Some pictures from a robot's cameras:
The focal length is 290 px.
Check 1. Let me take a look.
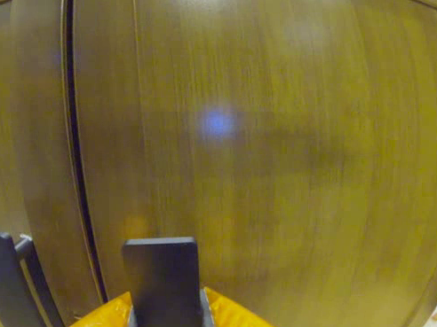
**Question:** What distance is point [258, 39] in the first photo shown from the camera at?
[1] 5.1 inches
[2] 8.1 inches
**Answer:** 1

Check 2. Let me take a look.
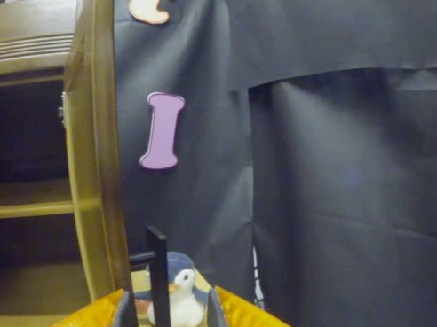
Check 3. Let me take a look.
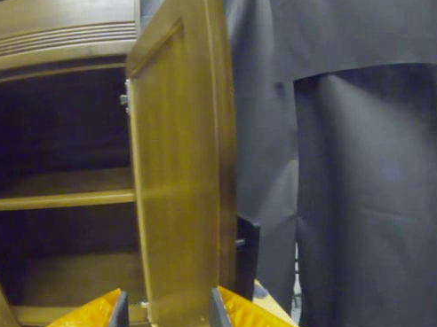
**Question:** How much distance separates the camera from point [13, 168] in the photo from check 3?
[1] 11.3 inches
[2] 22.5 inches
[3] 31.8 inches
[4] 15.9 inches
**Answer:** 2

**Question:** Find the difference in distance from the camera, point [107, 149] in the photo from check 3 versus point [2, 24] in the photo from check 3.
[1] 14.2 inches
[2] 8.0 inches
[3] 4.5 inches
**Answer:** 1

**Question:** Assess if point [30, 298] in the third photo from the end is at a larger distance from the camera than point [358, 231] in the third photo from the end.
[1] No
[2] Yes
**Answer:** 1

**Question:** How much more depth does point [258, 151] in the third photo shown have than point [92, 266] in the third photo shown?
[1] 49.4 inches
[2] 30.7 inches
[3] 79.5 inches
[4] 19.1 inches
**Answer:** 4

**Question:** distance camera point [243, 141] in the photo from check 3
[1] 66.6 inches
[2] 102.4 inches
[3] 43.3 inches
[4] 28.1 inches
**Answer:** 3

